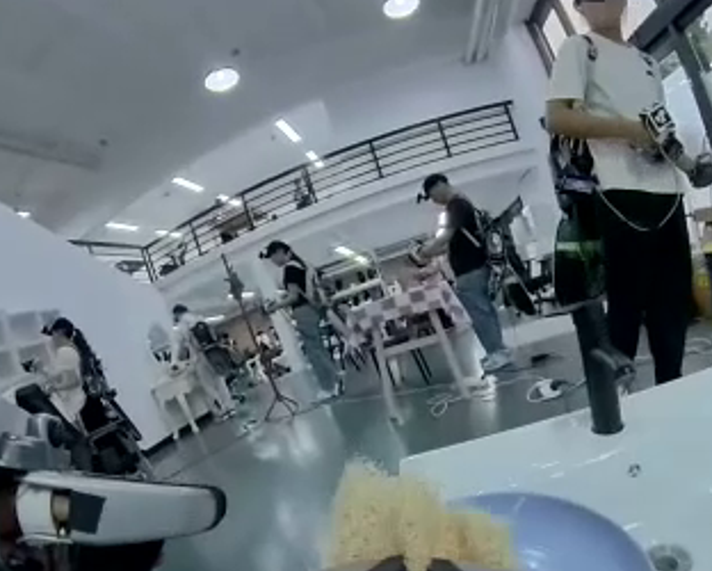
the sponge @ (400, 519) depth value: 9 cm
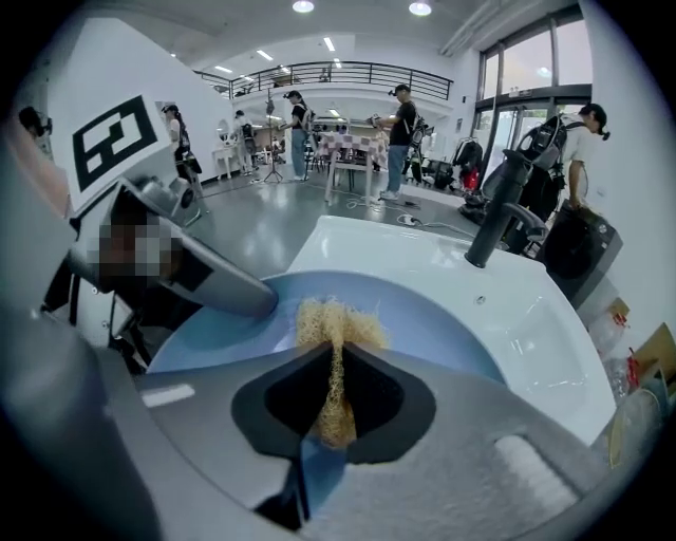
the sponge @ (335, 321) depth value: 11 cm
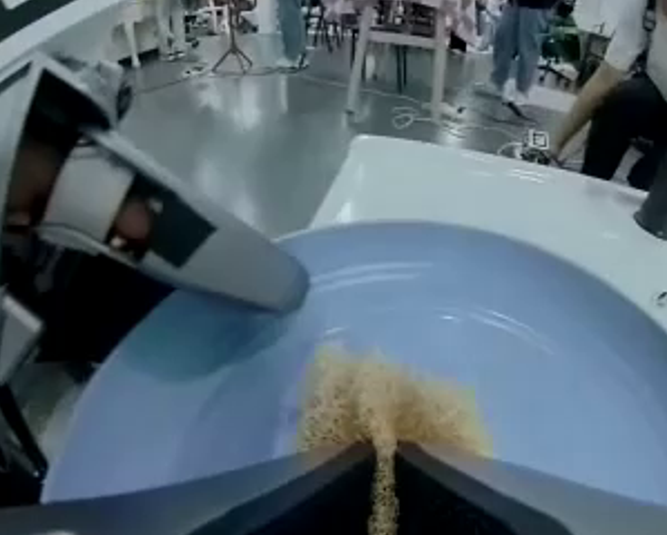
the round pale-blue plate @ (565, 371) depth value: 13 cm
